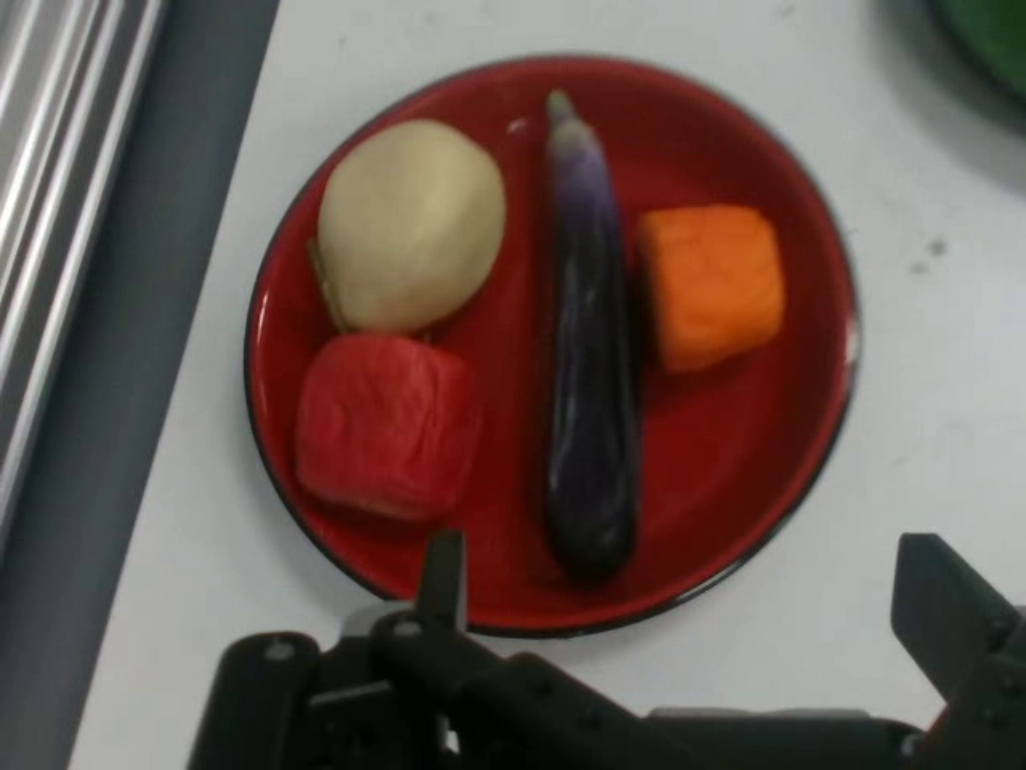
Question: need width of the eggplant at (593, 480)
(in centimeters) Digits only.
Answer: 3.0

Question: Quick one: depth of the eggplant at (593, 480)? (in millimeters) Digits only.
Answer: 355

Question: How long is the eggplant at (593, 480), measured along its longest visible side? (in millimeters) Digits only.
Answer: 185

